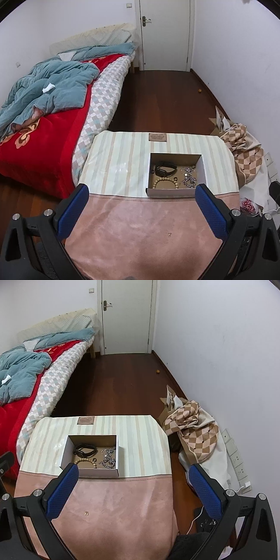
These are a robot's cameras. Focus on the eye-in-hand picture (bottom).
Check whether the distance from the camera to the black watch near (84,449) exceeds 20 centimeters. yes
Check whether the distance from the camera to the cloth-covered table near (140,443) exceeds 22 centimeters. yes
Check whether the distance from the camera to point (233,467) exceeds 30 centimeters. yes
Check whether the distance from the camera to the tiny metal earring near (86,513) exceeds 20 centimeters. yes
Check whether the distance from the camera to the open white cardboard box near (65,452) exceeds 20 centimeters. yes
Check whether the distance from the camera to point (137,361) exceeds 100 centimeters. yes
